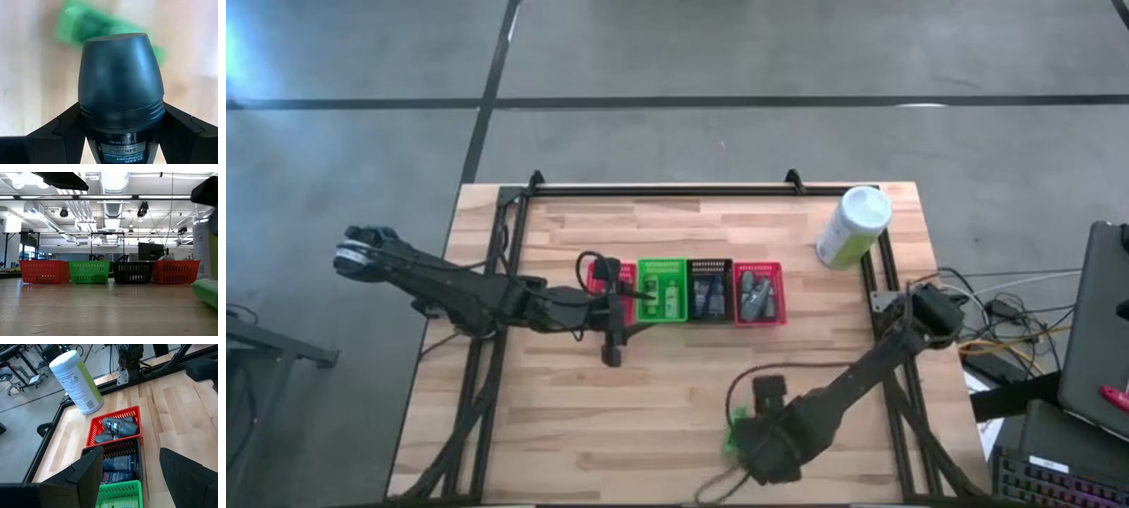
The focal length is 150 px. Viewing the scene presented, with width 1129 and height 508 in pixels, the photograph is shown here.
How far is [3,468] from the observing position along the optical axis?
2177mm

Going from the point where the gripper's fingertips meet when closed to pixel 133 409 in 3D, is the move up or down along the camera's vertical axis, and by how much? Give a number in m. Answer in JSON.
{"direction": "up", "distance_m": 0.068}

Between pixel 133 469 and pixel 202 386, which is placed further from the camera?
pixel 202 386

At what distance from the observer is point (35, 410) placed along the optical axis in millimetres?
3146

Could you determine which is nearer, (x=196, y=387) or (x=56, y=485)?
(x=56, y=485)

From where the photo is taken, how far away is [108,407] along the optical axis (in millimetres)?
608

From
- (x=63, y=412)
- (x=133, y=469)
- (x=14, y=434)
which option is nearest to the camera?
(x=133, y=469)

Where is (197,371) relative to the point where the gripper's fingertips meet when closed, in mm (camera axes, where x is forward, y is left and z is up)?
(153, -146, 122)

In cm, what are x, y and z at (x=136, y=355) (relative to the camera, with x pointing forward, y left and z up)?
(52.9, -10.2, 25.6)

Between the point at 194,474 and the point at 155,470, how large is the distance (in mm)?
289

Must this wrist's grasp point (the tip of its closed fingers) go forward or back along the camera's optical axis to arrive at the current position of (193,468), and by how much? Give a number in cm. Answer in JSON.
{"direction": "back", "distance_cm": 4.0}

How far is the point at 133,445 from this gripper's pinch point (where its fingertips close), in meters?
0.263

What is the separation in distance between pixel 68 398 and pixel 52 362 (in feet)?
0.881

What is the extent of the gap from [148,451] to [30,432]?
2.639m

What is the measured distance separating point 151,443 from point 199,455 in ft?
0.379

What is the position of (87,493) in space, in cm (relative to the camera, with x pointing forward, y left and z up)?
(7.2, 1.0, -3.3)

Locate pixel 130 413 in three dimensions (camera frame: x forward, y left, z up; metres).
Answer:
(0.450, -0.065, 0.038)

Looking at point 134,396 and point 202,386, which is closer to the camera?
point 202,386

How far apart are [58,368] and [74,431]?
228mm

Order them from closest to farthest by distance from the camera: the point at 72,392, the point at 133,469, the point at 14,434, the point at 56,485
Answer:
the point at 56,485
the point at 133,469
the point at 72,392
the point at 14,434

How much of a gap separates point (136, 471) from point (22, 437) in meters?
2.696

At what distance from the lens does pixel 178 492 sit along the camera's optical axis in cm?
7.8

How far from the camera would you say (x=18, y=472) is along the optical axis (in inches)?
77.38

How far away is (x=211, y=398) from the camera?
0.406 metres

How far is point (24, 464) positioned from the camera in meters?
2.030

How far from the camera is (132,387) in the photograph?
637mm

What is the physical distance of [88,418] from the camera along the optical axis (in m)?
0.610
